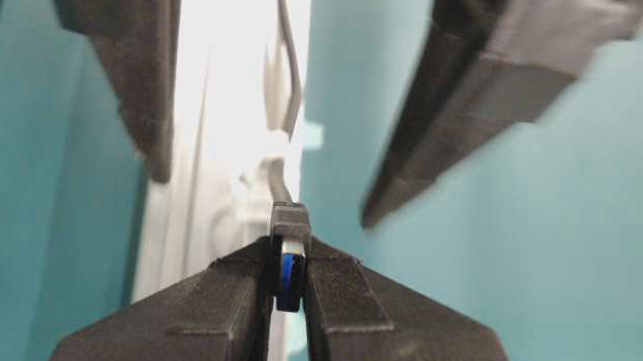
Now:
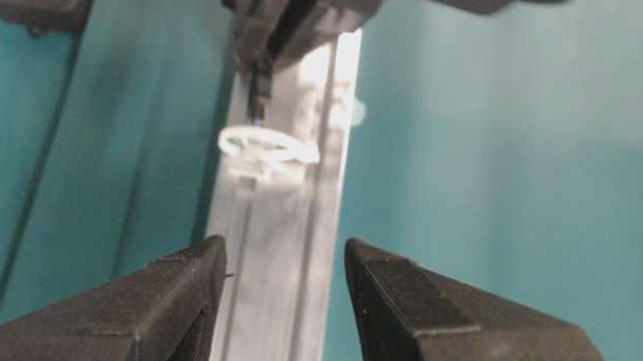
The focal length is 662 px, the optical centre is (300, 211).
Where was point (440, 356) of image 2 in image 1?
on the gripper
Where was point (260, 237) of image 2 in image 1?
out of view
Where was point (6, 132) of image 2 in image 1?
out of view
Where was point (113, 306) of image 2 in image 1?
on the gripper
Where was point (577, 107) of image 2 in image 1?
[577, 293]
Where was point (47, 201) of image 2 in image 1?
out of view
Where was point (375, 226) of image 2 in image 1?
out of view
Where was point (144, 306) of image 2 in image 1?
on the gripper
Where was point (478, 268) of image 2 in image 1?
out of view
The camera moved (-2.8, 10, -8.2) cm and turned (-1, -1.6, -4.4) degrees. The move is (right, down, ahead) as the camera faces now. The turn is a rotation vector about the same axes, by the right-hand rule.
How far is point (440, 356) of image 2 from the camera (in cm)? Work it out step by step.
Same point in image 1: it moves with the camera, so can't triangulate
Estimated depth ≈ 7.8 cm
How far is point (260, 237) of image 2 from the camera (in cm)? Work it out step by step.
Same point in image 1: out of view, so can't triangulate
Estimated depth ≈ 30.4 cm
